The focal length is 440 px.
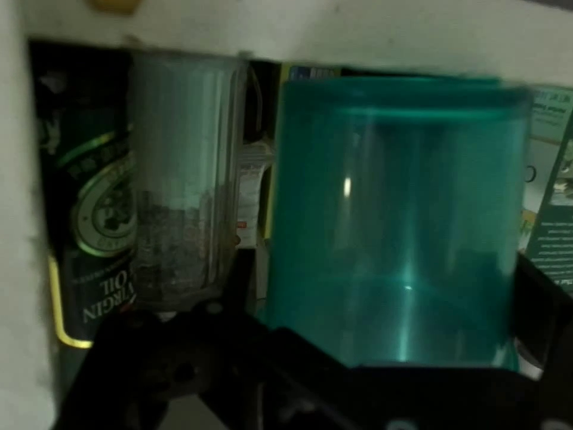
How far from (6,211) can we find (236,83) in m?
0.146

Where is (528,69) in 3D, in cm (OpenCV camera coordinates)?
(7.1, -4.2, 12.8)

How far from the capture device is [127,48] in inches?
3.26

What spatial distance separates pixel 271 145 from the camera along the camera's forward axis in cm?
29.2

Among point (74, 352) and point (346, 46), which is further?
point (74, 352)

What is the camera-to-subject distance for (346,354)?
0.127m

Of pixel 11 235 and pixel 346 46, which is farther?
pixel 346 46

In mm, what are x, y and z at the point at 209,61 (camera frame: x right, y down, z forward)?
(-31, -62, 177)

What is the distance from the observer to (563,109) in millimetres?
211

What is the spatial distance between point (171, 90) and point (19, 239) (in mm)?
121

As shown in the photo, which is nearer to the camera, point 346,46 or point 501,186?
point 346,46

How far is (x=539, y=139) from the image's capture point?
223 mm

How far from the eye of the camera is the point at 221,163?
0.205 m

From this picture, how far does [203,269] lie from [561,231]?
0.622ft

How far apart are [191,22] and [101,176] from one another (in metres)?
0.072

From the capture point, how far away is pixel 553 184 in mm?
219

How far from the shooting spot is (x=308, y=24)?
95 mm
